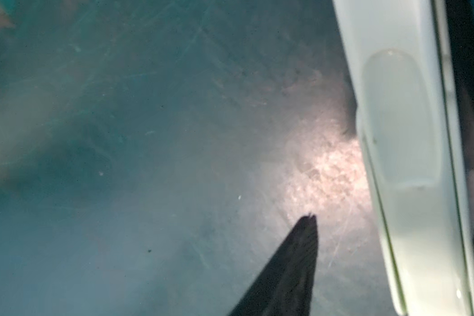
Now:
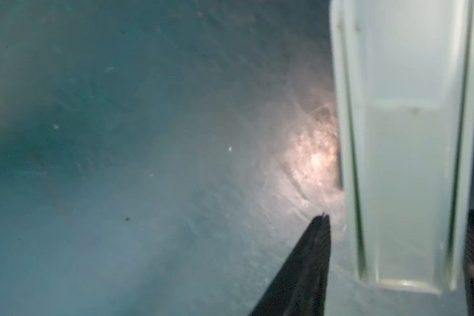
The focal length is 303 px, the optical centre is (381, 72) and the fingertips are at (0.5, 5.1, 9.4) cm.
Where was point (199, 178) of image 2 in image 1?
[211, 219]
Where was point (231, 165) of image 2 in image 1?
[238, 210]
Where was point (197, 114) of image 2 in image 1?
[214, 169]
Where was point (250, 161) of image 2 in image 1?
[255, 207]
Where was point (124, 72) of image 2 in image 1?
[160, 135]
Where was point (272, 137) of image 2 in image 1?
[272, 189]
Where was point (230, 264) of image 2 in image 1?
[233, 292]
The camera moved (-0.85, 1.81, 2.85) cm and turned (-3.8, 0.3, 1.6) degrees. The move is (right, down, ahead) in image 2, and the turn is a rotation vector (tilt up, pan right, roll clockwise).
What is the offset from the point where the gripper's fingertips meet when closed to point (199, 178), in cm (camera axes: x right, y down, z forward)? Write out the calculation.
Match in image 1: (211, 219)
Lens distortion: small, but non-square pixels can throw off triangulation
Depth ≈ 10.9 cm
Right of the camera ≈ -6.5 cm
Down from the camera ≈ 3.6 cm
Offset = (right, down, depth) - fingertips = (-6.5, 3.6, 10.9) - (0.5, 5.1, 9.4) = (-7.0, -1.5, 1.5) cm
Would closing now pinch that exact spot? no
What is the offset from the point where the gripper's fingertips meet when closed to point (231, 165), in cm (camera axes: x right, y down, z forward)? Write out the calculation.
Match in image 1: (238, 210)
Lens distortion: small, but non-square pixels can throw off triangulation
Depth ≈ 10.5 cm
Right of the camera ≈ -5.2 cm
Down from the camera ≈ 3.0 cm
Offset = (right, down, depth) - fingertips = (-5.2, 3.0, 10.5) - (0.5, 5.1, 9.4) = (-5.7, -2.1, 1.1) cm
Would closing now pinch that exact spot? no
